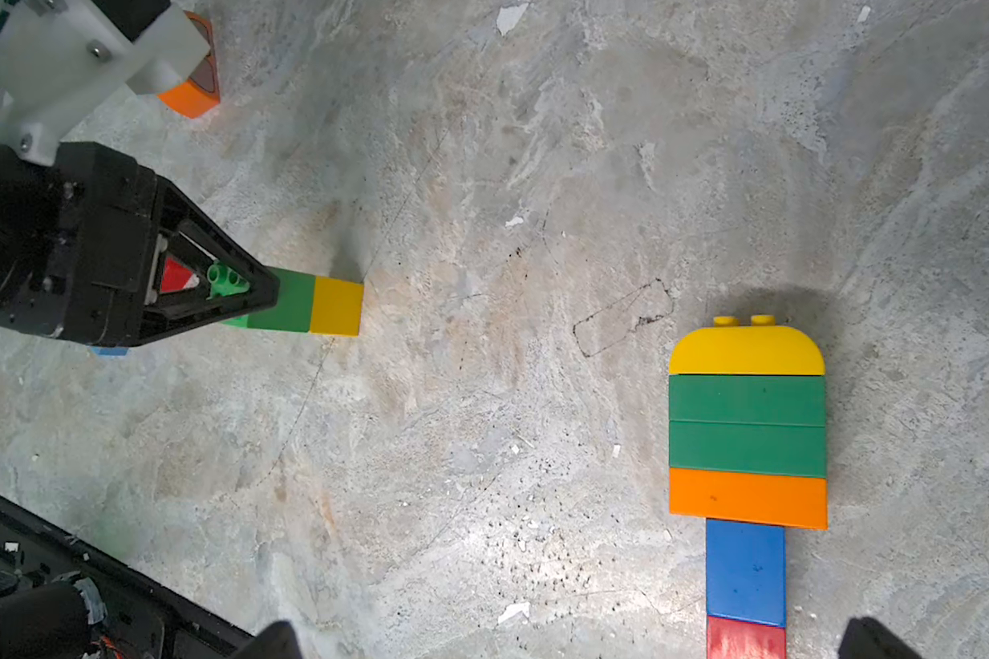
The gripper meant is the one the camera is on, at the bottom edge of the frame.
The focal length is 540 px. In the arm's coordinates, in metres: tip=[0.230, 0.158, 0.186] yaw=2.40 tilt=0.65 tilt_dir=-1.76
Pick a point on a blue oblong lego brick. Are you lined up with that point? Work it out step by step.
Blue oblong lego brick: at (747, 549)
Spot straight below the gripper: (692, 498)
Gap right in the picture ≈ 0.023 m
Gap up in the picture ≈ -0.019 m
Picture right, in the arm's axes = (cos(yaw), sin(yaw)) = (cos(2.40), sin(2.40)) = (-0.737, 0.675)
Picture up, in the arm's axes = (-sin(yaw), cos(yaw)) = (-0.675, -0.737)
Move = gap right · picture right + gap up · picture up = 0.023 · (-0.737, 0.675) + (-0.019) · (-0.675, -0.737) = (-0.004, 0.030) m
Goal = tip + move = (0.230, 0.158) + (-0.004, 0.030) = (0.226, 0.188) m
Length of the move = √((-0.004)² + 0.030²) = 0.030 m
Lined up (within 0.02 m)? 0.030 ≥ 0.02, so no
